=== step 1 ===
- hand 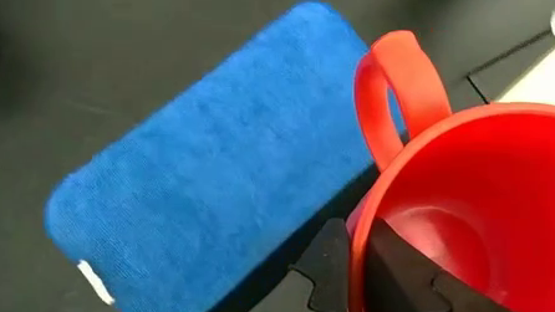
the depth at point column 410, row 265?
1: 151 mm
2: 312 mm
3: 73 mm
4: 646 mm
3
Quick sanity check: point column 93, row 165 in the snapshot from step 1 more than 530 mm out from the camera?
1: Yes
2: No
2
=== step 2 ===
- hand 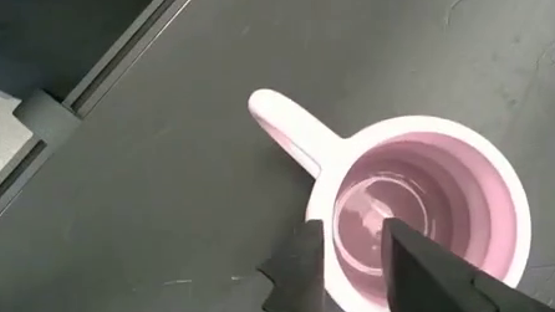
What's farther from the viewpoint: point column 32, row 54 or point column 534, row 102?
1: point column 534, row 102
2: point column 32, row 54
2
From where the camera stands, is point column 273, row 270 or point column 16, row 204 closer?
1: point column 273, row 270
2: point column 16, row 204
1
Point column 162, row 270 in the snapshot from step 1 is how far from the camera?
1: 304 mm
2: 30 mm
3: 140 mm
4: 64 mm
1
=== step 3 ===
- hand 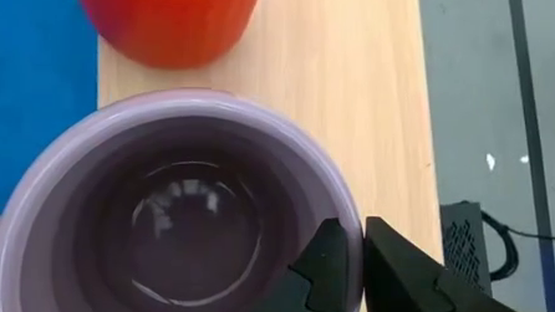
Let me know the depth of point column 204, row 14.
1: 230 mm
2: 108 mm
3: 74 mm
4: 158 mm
4
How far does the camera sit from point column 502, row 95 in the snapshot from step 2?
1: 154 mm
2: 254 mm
2
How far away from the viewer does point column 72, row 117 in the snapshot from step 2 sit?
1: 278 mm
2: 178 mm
1
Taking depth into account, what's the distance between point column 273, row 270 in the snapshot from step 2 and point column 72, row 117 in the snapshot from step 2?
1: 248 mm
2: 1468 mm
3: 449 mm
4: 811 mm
1
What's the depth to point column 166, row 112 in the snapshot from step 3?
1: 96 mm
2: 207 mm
1
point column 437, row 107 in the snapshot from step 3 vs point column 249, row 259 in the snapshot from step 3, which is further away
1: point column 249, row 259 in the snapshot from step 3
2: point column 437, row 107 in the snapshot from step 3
2
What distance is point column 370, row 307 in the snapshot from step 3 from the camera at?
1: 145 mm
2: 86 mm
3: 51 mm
2
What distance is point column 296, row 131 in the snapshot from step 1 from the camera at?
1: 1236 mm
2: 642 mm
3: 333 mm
3
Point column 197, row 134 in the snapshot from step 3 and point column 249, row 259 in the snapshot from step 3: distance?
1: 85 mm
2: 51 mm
2
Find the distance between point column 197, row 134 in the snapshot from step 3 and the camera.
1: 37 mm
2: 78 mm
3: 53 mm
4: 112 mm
4
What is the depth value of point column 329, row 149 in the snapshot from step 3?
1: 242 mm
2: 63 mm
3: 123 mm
1
